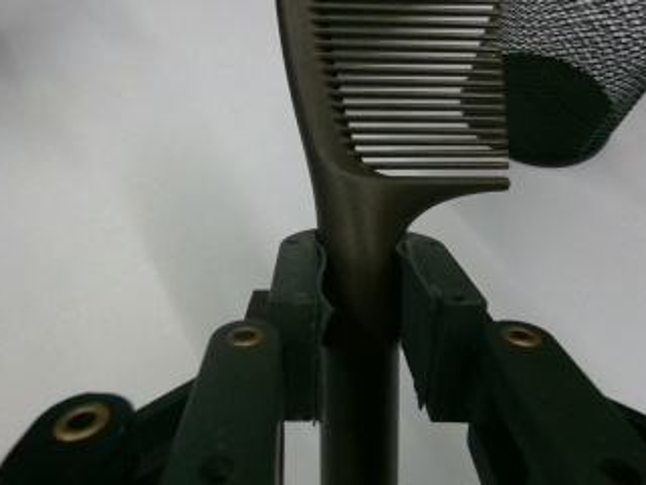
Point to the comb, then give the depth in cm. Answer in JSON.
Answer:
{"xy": [400, 104], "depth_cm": 9.8}

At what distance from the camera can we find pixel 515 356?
6.5 cm

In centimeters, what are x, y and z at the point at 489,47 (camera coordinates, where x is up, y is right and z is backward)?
(4.4, 3.7, -9.8)

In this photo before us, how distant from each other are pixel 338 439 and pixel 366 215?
0.050m

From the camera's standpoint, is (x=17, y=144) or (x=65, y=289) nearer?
(x=65, y=289)

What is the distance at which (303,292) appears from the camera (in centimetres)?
7.8

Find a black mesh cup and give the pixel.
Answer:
(590, 61)

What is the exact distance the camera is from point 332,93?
0.318 feet

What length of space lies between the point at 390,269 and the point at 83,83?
249 mm

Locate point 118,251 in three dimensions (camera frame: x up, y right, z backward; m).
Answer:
(-0.004, -0.097, -0.208)

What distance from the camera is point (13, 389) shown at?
178mm

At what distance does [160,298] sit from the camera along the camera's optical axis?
197mm

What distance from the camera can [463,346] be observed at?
74 mm

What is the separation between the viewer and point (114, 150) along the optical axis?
0.776 feet

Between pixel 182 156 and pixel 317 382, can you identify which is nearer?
pixel 317 382

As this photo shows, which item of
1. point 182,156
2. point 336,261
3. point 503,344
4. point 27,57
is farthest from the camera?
point 27,57

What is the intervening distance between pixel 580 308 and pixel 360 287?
147 mm

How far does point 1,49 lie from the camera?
0.903ft

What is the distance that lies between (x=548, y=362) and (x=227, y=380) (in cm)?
4.6
